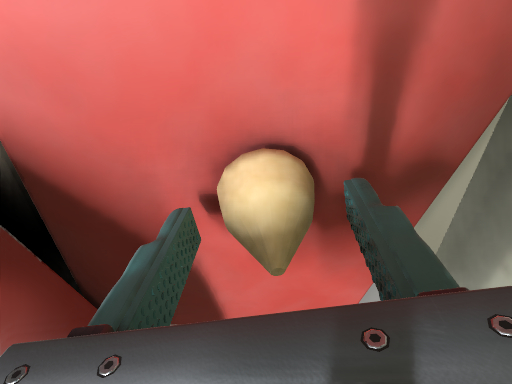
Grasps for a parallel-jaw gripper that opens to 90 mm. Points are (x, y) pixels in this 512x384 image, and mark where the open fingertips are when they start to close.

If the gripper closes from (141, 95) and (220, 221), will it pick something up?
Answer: No

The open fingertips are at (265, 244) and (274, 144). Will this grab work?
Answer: Yes

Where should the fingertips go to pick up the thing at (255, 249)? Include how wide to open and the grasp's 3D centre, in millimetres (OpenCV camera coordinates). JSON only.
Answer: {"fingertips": [[177, 217], [357, 204]], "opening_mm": 82, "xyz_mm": [6, 9, 143]}

